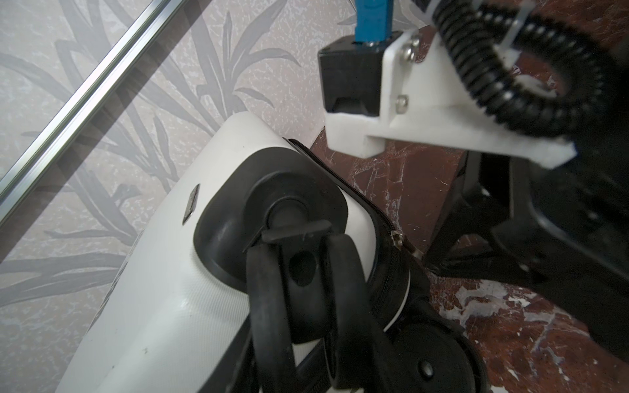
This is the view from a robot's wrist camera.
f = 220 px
**Question:** i need the depth for pixel 55,44
**Answer:** 14.4 inches

**Question:** how far between pixel 184,135 and pixel 147,146
**Answer:** 2.8 inches

**Question:** Find the distance between pixel 240,98 and the camera.
**Answer:** 20.7 inches

